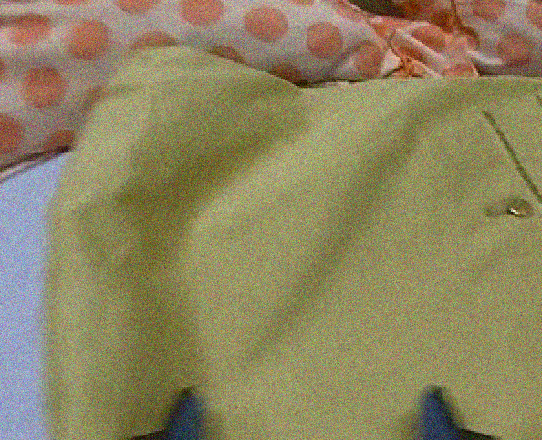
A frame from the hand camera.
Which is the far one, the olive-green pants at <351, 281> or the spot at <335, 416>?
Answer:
The olive-green pants at <351, 281> is more distant.
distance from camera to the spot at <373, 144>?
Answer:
Approximately 7.4 inches.
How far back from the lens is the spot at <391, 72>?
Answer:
That's 12.1 inches.
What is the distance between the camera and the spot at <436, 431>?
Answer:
The camera is 3.7 inches from the spot at <436, 431>.
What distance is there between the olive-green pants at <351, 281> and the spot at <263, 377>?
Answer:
Straight line: 1.8 inches.
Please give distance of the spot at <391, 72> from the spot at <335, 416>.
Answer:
roughly 10.3 inches
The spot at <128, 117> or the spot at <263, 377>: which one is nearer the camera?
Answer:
The spot at <263, 377> is in front.
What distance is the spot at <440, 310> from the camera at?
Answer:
Its depth is about 5.6 inches.
